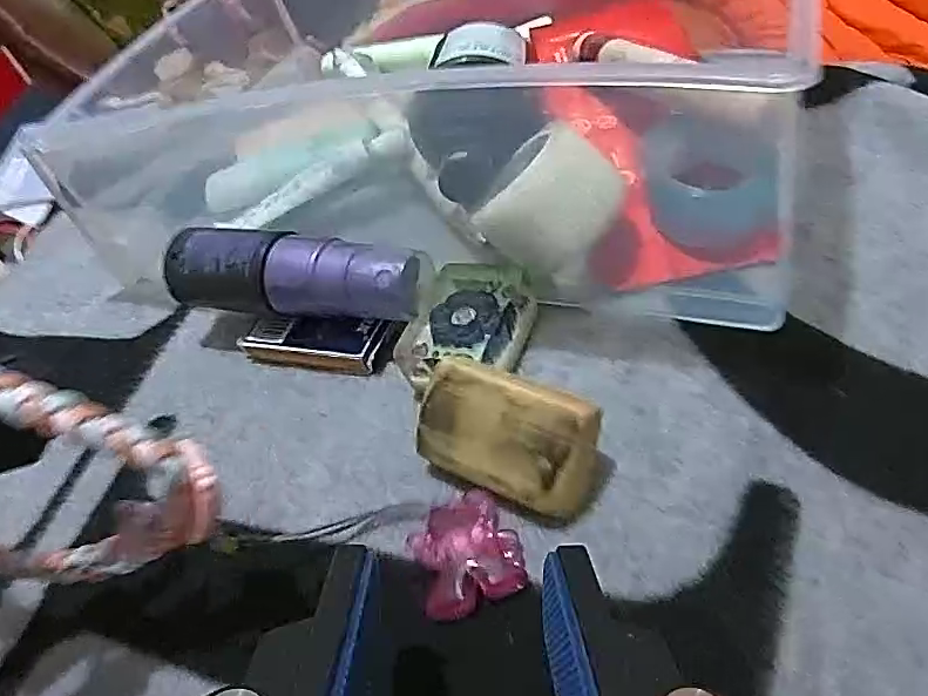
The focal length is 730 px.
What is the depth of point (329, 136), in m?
0.17
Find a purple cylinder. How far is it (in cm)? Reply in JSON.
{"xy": [292, 265], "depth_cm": 19.5}
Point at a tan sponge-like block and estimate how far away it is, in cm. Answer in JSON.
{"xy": [512, 441], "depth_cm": 15.5}
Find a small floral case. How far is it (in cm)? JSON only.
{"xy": [474, 321], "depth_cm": 18.3}
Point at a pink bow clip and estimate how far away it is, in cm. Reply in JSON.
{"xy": [468, 547], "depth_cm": 15.0}
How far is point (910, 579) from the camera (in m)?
0.12
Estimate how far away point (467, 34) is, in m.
0.22
